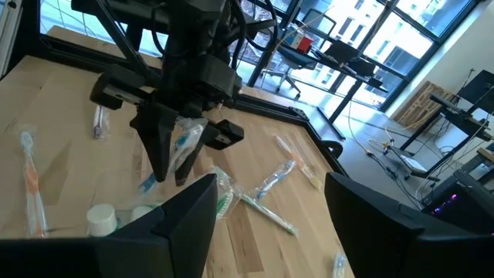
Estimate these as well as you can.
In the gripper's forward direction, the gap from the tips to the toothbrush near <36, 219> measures 13.3 centimetres.
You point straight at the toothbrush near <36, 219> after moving 25.4 centimetres left and 12.8 centimetres down.
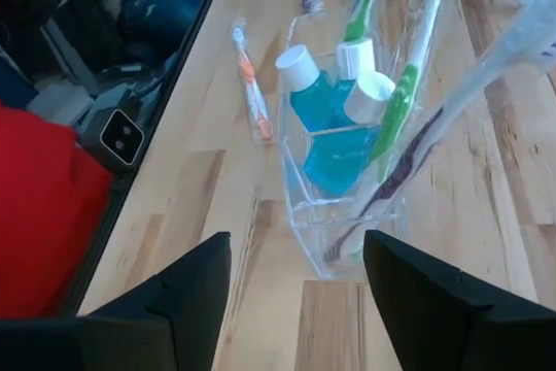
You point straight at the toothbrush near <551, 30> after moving 6.2 centimetres right and 6.3 centimetres up.
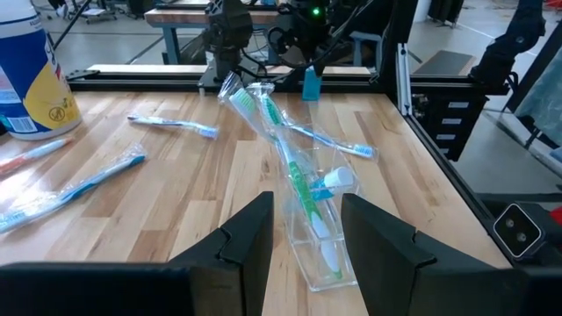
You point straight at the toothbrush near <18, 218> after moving 31.5 centimetres left and 11.8 centimetres down.
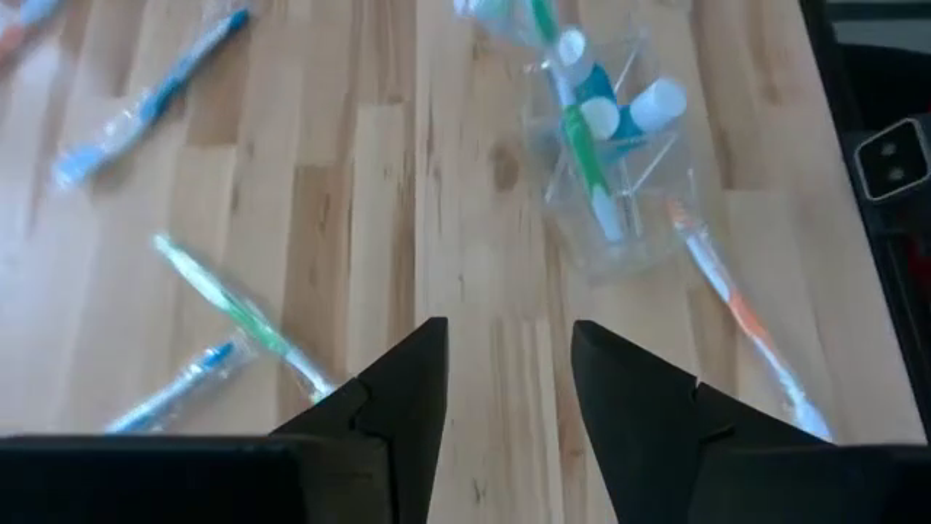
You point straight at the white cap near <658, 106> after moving 8.8 centimetres right and 5.0 centimetres up.
